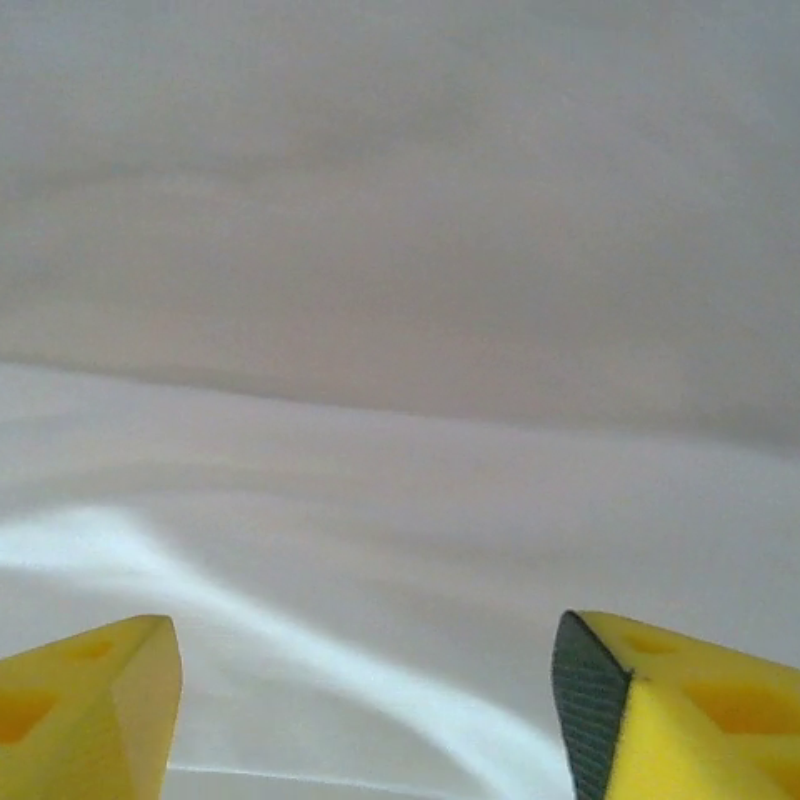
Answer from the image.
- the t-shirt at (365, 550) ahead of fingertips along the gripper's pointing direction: 8 cm
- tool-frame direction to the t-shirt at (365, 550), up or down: down
